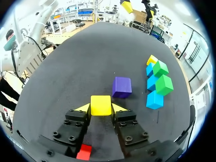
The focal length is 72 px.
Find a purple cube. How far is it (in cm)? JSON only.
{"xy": [122, 87], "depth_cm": 11.6}
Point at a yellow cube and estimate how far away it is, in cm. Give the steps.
Location: (101, 104)
Opposite edges: (90, 105), (111, 105)
Size in the image = 111 - 90 = 21 px
Real size ≈ 3.0 cm
Distance from the camera = focal length * real size / size in the image = 72 * 3.0 / 21 = 10.3 cm
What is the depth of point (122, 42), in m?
0.261
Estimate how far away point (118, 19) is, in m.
2.602
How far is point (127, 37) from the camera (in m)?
0.298
